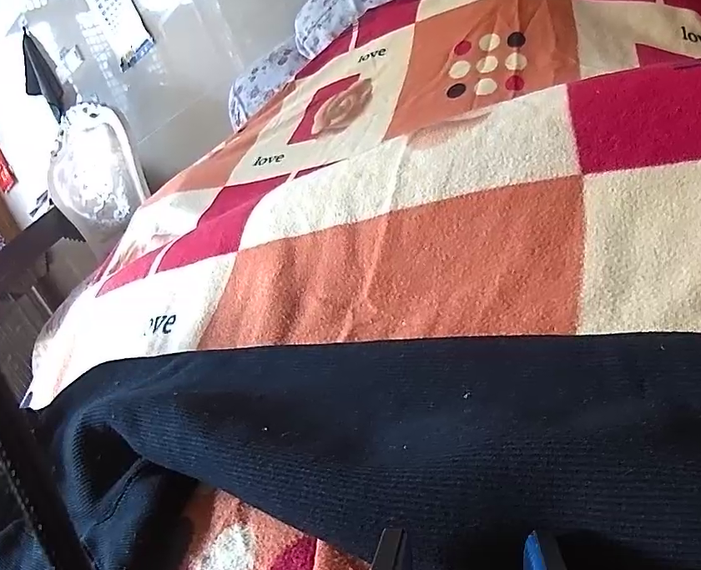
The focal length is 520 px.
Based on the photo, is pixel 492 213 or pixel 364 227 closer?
pixel 492 213

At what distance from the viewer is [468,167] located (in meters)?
0.299

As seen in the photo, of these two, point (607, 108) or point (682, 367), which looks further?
point (607, 108)

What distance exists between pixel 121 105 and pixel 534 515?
78.31 inches

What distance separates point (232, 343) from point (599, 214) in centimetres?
22.8

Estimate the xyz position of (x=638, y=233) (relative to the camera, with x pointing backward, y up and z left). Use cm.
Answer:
(-21.4, 3.0, -13.1)

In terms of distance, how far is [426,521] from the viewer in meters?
0.122

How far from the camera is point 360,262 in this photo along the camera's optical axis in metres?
0.309

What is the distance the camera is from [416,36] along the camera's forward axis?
2.605ft

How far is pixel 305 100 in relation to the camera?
878mm

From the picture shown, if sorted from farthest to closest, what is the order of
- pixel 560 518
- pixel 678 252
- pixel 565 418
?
pixel 678 252, pixel 565 418, pixel 560 518

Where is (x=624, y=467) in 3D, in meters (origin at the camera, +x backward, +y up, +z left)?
(-0.104, -0.042, -0.065)

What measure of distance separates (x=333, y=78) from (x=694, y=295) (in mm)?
811

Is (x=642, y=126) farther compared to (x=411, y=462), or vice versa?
(x=642, y=126)

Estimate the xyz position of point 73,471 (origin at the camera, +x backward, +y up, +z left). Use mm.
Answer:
(-244, -90, 159)

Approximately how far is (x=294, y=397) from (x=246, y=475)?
3.7 cm

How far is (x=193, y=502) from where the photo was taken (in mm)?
211

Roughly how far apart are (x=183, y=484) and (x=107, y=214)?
1.702 metres

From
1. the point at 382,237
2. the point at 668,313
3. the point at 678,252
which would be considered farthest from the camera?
the point at 382,237

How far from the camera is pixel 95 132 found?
1549 mm

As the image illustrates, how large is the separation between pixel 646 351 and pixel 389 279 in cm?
16.2

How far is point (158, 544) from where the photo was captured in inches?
7.70

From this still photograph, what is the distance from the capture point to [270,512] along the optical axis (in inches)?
6.39
